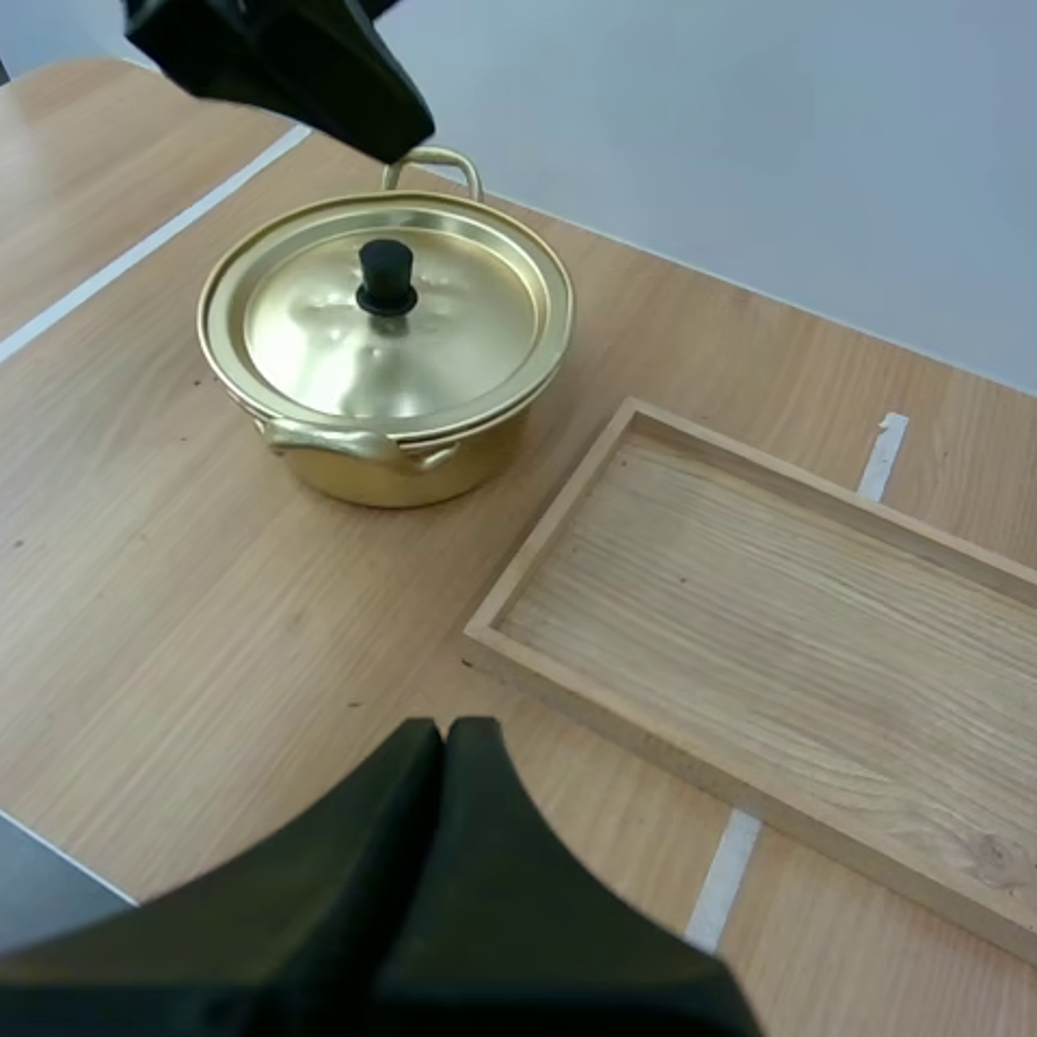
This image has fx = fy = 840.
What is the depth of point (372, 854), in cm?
7.5
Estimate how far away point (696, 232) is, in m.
0.512
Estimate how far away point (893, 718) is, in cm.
34.7
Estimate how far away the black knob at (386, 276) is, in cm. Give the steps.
True span: about 3.2 cm
Opposite edges: (386, 240), (386, 316)
Apparent span = 316 - 240 = 76 px
Depth = focal length * true span / apparent span = 840 * 3.2 / 76 = 35.4 cm
